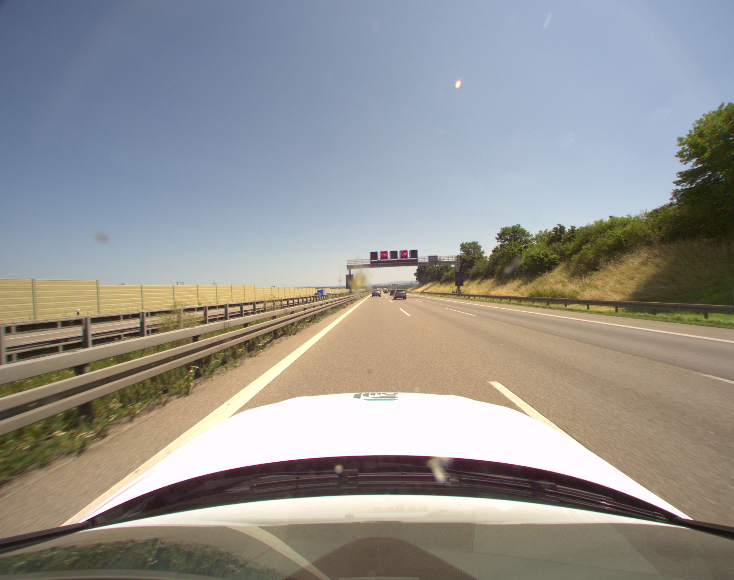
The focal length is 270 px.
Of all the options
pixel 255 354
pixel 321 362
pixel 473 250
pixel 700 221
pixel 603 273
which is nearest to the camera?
pixel 321 362

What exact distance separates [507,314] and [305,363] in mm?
12968

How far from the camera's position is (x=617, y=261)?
23542 mm

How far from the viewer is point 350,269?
5345 centimetres

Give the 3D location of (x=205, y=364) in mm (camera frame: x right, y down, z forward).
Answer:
(-2949, 1325, 4860)

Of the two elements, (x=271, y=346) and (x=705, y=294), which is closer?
(x=271, y=346)

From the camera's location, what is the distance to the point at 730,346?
21.6 feet

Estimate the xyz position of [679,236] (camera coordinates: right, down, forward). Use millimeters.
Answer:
(21769, -3639, 19453)

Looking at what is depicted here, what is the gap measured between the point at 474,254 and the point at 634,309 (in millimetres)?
50375

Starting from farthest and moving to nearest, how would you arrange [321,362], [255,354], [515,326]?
[515,326] → [255,354] → [321,362]

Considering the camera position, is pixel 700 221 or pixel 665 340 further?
pixel 700 221

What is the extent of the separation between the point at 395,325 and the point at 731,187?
19349 millimetres

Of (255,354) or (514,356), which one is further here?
(255,354)

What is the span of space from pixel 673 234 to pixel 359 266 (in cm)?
4132

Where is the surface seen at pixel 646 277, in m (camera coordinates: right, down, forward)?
(18.90, -0.76, 18.93)

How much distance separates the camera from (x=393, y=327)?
10838mm

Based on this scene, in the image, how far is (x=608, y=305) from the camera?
18444 millimetres

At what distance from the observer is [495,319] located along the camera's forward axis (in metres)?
12.9

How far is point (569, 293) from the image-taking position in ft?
74.6

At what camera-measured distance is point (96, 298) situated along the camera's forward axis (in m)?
27.4

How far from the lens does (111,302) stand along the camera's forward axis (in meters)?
28.8

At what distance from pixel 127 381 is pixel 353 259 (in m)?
51.1

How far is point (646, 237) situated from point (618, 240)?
2.05 m
